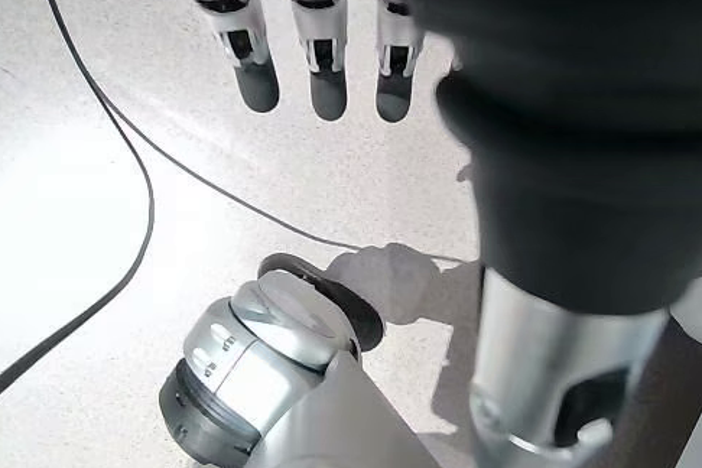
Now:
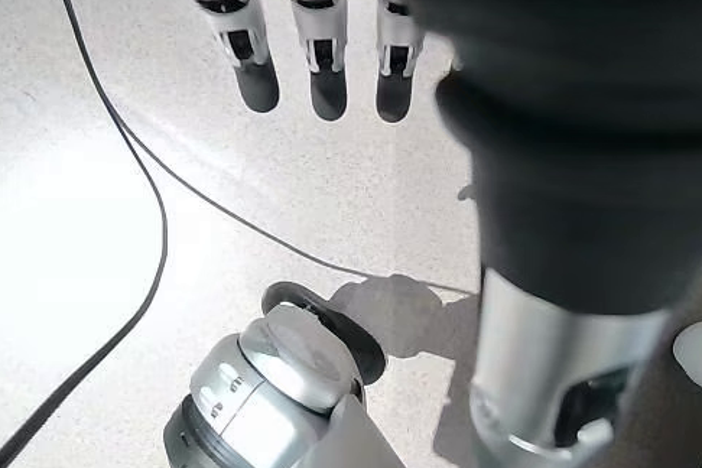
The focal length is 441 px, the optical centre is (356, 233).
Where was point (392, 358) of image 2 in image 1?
[390, 325]
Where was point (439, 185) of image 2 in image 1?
[433, 151]
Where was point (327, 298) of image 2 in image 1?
[322, 268]
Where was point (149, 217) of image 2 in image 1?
[134, 192]
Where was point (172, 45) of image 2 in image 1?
[152, 15]
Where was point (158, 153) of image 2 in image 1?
[143, 129]
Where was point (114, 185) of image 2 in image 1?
[101, 162]
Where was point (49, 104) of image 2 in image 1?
[30, 81]
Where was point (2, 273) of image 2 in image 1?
out of view
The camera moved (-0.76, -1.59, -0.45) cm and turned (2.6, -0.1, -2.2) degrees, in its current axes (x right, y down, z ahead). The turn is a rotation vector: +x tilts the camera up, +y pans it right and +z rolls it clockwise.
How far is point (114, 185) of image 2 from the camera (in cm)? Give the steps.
Match in image 1: (101, 162)
Lens distortion: small
With the camera's turn undone = (101, 162) rotated by (-2.6, 0.1, 2.2) degrees = (106, 173)
Shift in y = 173 - 185 = -12 px
Pixels from centre = 173 - 233 = -60 px
Depth = (focal length * move down - pixels from centre * move ahead) / shift = (441 * (-1.59) - (-60) * (-0.45)) / (-12) = (-701.19 - 27) / (-12) = -728.19 / (-12) = 60.7 cm
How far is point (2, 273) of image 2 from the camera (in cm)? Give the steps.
Match in image 1: out of view, so can't triangulate
Estimated depth: about 58.2 cm
